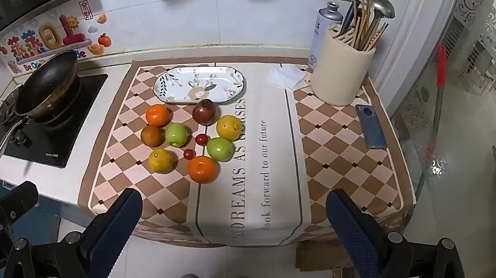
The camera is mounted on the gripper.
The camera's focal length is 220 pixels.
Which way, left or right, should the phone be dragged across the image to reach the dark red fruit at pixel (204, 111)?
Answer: left
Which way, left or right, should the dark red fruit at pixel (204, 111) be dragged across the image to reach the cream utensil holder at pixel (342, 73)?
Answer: right
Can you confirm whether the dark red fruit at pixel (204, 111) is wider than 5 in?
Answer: no
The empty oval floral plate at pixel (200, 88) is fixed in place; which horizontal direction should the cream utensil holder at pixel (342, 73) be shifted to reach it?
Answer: left
